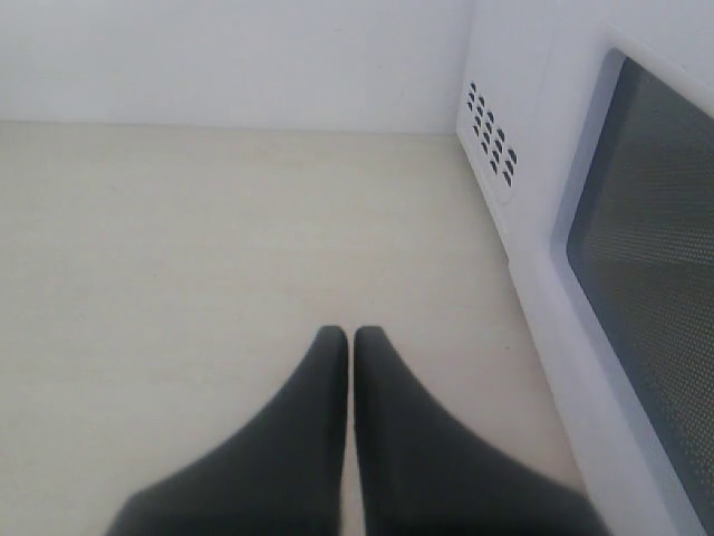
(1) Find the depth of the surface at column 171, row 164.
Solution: 61.3 centimeters.
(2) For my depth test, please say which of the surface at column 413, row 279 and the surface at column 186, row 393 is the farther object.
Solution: The surface at column 413, row 279.
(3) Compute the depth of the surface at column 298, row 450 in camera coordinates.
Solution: 6.7 centimeters.
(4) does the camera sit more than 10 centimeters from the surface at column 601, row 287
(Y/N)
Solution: Y.
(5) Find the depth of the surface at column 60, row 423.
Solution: 33.4 centimeters.
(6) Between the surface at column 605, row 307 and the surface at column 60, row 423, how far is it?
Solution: 32.5 centimeters.
